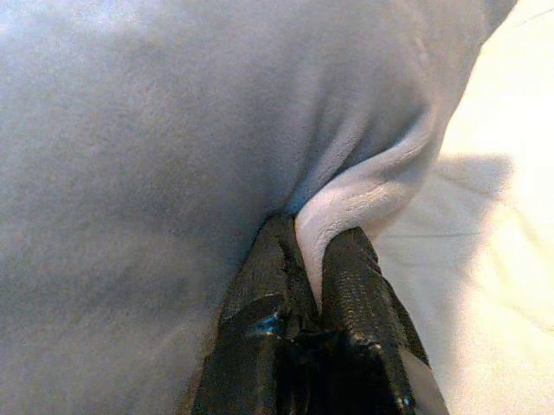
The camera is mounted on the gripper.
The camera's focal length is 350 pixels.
How much distance separates the camera from the spot at pixel (46, 194)?
A: 11.1 cm B: 6.1 cm C: 1.9 cm D: 3.4 cm
B: 6.1 cm
From this vantage point, how far off is the pillow seen at (172, 130)?
A: 3.6 cm B: 13.6 cm C: 7.0 cm D: 26.5 cm
C: 7.0 cm
depth of the spot at pixel (369, 178) relative to the spot at pixel (85, 55), how much more
A: 2.5 cm B: 4.2 cm C: 1.5 cm
A: 2.5 cm
How far away from the viewer does the spot at pixel (22, 97) sit?
A: 6.3 cm B: 2.2 cm C: 3.7 cm
A: 6.3 cm
Which one's further back, the spot at pixel (323, 334) or the spot at pixel (445, 260)?
A: the spot at pixel (323, 334) B: the spot at pixel (445, 260)
B: the spot at pixel (445, 260)
From the camera, how far is the spot at pixel (510, 351)?
A: 16.7 cm B: 35.9 cm C: 24.5 cm
C: 24.5 cm
